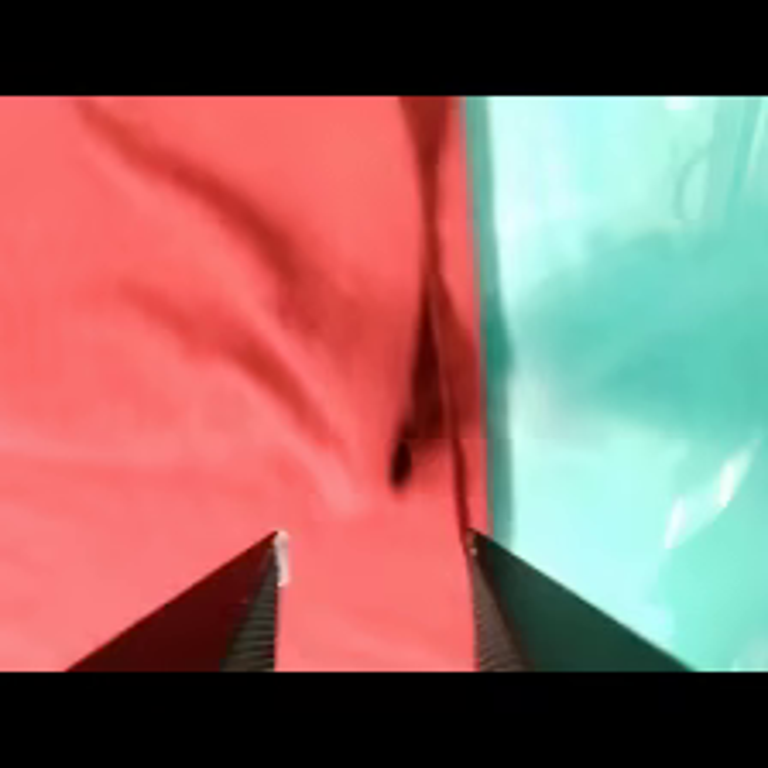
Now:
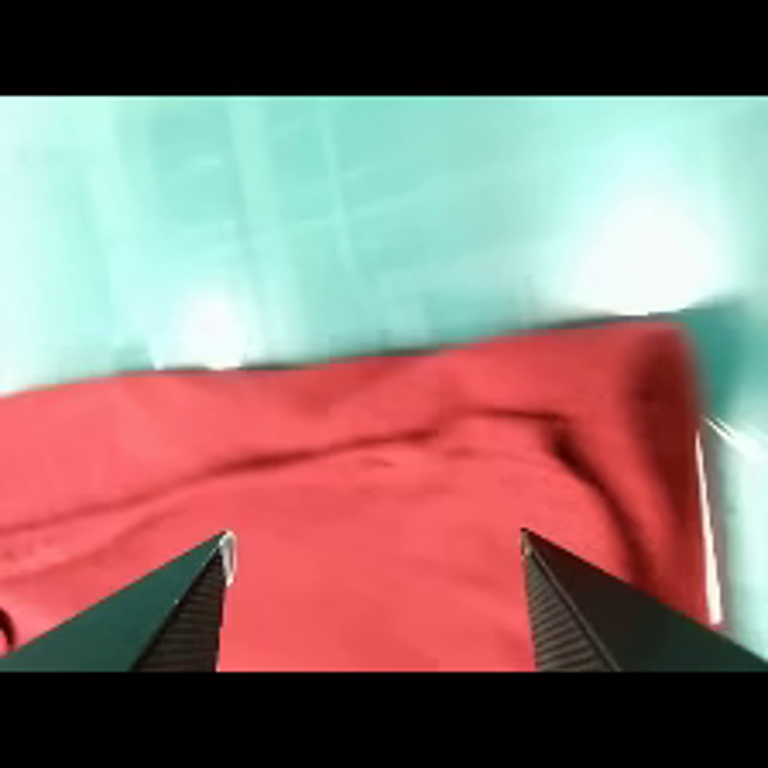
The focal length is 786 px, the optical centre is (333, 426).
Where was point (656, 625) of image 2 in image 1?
on the gripper
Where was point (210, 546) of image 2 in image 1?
on the gripper
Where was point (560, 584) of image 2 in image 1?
on the gripper
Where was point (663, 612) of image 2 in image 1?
on the gripper
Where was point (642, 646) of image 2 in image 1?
on the gripper
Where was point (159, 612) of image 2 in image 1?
on the gripper
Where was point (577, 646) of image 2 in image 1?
on the gripper
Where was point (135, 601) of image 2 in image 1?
on the gripper
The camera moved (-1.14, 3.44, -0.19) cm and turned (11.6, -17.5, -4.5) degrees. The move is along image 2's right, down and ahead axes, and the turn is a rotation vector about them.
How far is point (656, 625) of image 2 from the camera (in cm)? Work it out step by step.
In image 1: it moves with the camera, so can't triangulate
Depth by eye ≈ 13.9 cm
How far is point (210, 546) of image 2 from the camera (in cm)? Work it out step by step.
In image 1: it moves with the camera, so can't triangulate
Depth by eye ≈ 18.5 cm
